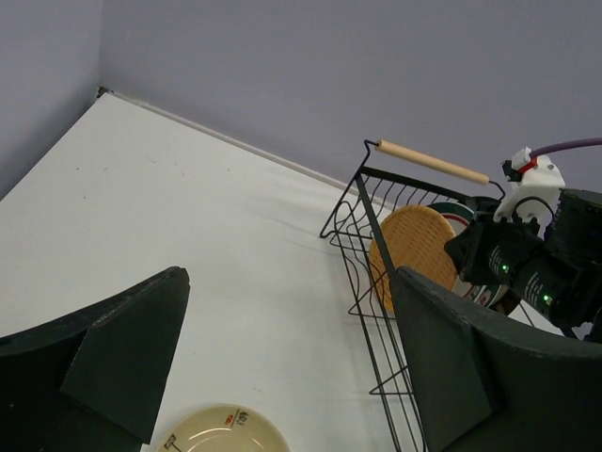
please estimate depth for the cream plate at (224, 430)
38.4 cm
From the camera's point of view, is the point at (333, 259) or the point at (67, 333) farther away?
The point at (333, 259)
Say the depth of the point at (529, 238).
37.5 cm
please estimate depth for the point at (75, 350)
7.6 cm
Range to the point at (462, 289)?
51.3 cm
